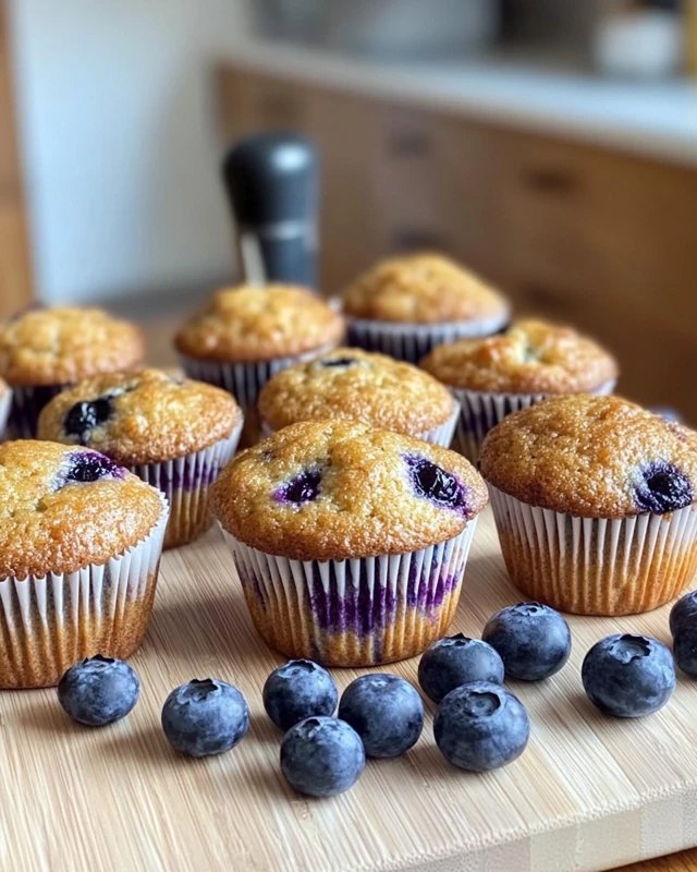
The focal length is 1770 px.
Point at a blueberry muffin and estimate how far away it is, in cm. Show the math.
Pixel: (349, 539)
Edges: (211, 497), (462, 573)
Size in the image = √((462 − 211)² + (573 − 497)²) = 262 px
True size ≈ 6.7 cm
Depth = focal length × true size / size in the image = 1770 × 6.7 / 262 = 45.3 cm
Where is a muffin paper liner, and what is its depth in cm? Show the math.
Pixel: (354, 601)
Edges: (247, 605), (459, 596)
Size in the image = √((459 − 247)² + (605 − 596)²) = 212 px
True size ≈ 5.4 cm
Depth = focal length × true size / size in the image = 1770 × 5.4 / 212 = 45.1 cm
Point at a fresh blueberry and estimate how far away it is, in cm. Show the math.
Pixel: (480, 726)
Edges: (433, 725), (529, 728)
Size in the image = √((529 − 433)² + (728 − 725)²) = 96 px
True size ≈ 2.2 cm
Depth = focal length × true size / size in the image = 1770 × 2.2 / 96 = 40.6 cm
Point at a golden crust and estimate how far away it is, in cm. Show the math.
Pixel: (344, 493)
Edges: (211, 493), (486, 495)
Size in the image = √((486 − 211)² + (495 − 493)²) = 275 px
True size ≈ 7.0 cm
Depth = focal length × true size / size in the image = 1770 × 7.0 / 275 = 45.1 cm
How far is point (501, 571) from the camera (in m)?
0.497
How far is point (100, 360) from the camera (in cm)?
56.5
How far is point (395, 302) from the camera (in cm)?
61.6
